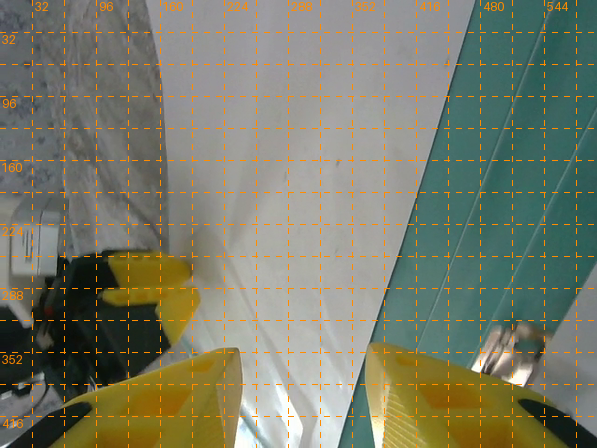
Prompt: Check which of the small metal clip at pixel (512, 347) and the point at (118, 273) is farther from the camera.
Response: the point at (118, 273)

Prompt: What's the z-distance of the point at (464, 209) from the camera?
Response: 5.0 in

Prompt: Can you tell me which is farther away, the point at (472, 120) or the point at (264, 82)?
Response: the point at (264, 82)

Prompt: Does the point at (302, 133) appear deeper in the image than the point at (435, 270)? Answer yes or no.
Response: yes

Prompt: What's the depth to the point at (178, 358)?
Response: 14.7 in

